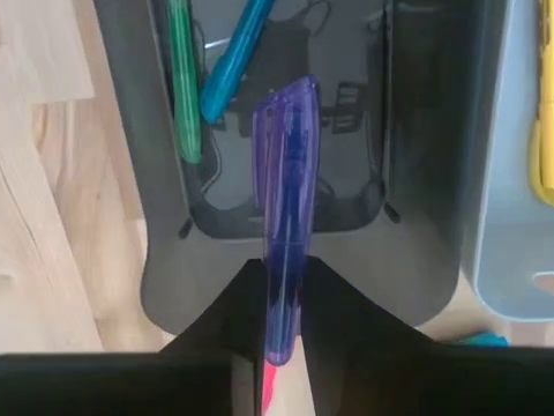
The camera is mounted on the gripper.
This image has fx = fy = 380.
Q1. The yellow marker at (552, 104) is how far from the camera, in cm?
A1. About 20.2 centimeters.

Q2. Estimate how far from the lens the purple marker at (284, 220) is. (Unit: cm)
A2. About 9.1 centimeters.

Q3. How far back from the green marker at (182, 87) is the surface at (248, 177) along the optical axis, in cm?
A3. About 3.2 centimeters.

